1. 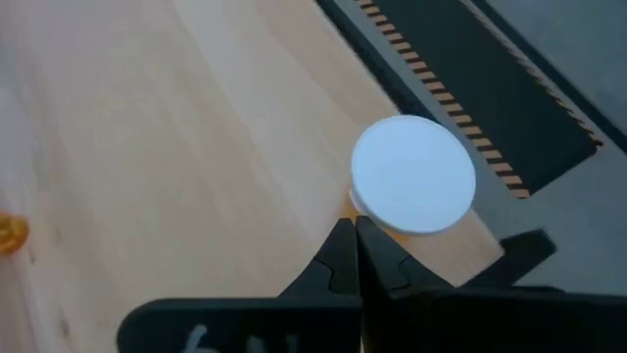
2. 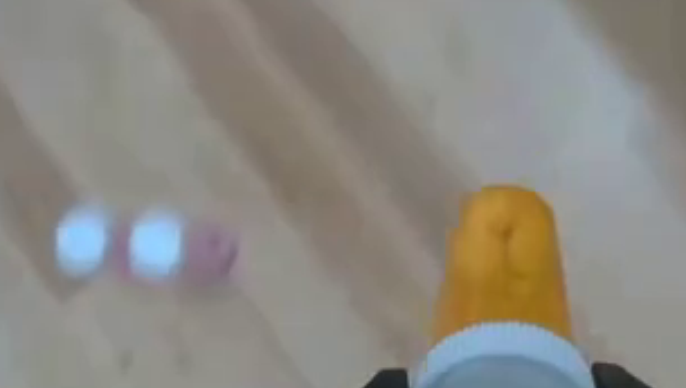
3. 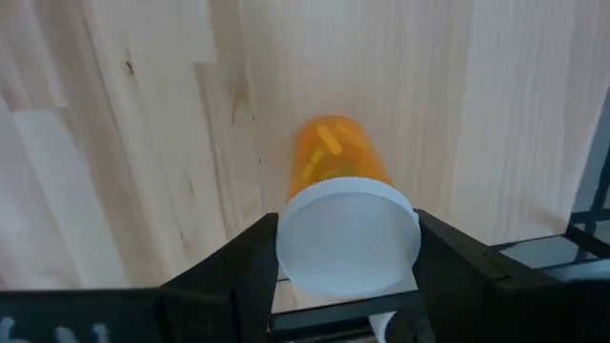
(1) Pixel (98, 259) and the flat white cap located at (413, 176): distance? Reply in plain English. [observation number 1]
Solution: The estimated distance from the flat white cap located at (413, 176) to pixel (98, 259) is 15.7 cm.
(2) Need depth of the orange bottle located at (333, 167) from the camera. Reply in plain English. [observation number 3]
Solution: The orange bottle located at (333, 167) appears at a camera distance of 10.6 cm.
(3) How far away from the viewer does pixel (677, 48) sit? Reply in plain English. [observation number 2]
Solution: Pixel (677, 48) appears at a camera distance of 33.8 cm.
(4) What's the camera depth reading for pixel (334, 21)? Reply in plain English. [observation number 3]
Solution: Relative to the camera, pixel (334, 21) sits at a depth of 13.3 cm.
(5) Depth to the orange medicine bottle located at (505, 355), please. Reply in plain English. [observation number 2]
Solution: Along the camera's viewing axis, the orange medicine bottle located at (505, 355) is 8.8 cm out.
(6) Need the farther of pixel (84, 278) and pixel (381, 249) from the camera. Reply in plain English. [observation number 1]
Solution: When pixel (84, 278) and pixel (381, 249) are compared by camera distance, the farther is pixel (84, 278).
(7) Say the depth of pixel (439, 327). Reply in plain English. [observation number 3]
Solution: Relative to the camera, pixel (439, 327) sits at a depth of 8.0 cm.
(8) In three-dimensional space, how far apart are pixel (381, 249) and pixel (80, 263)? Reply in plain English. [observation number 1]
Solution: In the real scene, pixel (381, 249) and pixel (80, 263) are separated by 32.5 cm, point to point.
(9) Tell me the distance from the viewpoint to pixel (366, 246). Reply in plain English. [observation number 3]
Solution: Measured from the camera, pixel (366, 246) is 9.1 cm away.
